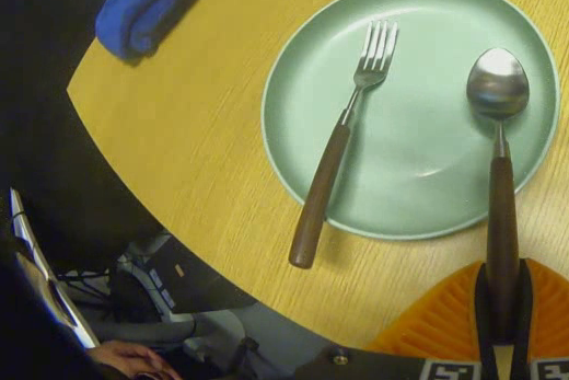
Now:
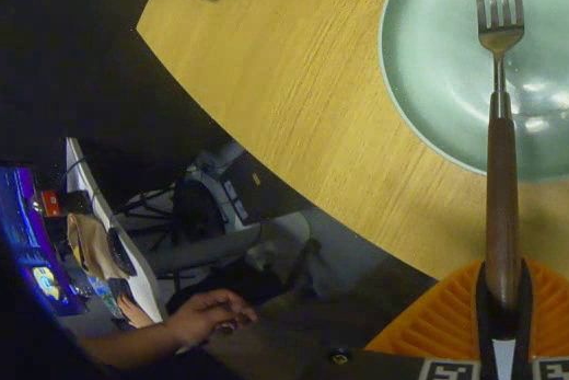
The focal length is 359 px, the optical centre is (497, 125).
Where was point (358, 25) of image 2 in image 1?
[254, 90]
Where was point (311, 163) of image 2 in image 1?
[208, 227]
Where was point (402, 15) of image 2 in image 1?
[291, 75]
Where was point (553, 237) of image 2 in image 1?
hidden
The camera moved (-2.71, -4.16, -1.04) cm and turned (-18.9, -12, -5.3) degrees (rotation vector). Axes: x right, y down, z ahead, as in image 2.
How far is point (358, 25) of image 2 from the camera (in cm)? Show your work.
Match in image 1: (254, 90)
Lens distortion: too large to triangulate
Depth ≈ 27.3 cm
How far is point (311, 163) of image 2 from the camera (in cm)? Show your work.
Match in image 1: (208, 227)
Lens distortion: too large to triangulate
Depth ≈ 27.5 cm
